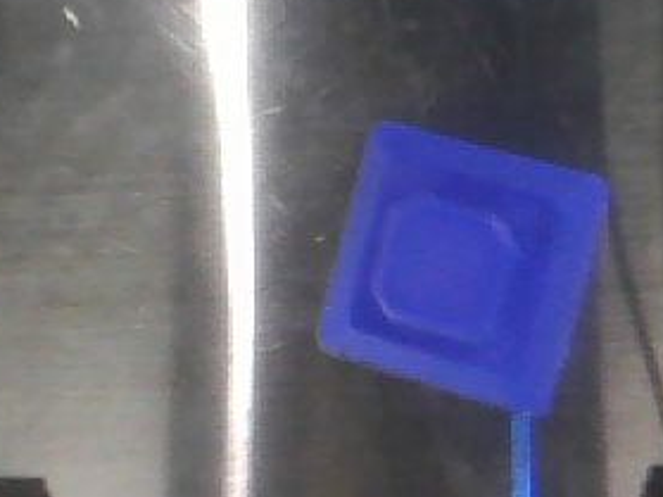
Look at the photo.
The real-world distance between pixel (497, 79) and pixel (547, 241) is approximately 0.077 meters.
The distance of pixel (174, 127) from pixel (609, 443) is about 0.134 meters.
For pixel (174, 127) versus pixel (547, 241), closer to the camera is pixel (547, 241).
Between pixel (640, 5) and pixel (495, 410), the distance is 0.103 meters.
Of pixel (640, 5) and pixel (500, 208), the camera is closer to pixel (500, 208).
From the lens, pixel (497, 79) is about 0.285 meters away.
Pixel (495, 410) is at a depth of 0.283 meters.
